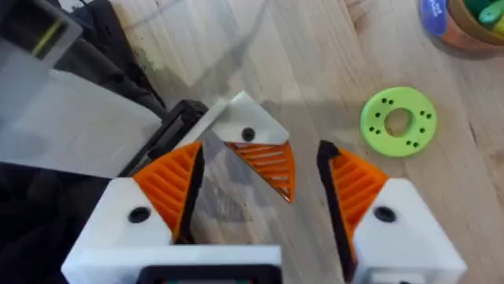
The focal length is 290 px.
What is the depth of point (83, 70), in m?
0.209
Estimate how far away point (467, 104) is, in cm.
36.4
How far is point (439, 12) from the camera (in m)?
0.299
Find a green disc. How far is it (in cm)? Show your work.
Position in the image: (398, 120)
Edges: (373, 96), (423, 147)
Span in pixels = √((423 − 373)² + (147 − 96)²) = 71 px
True span ≈ 8.9 cm
Depth = focal length × true span ÷ span in pixels = 290 × 8.9 ÷ 71 = 36.4 cm
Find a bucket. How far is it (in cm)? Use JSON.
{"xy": [465, 20], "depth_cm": 27.1}
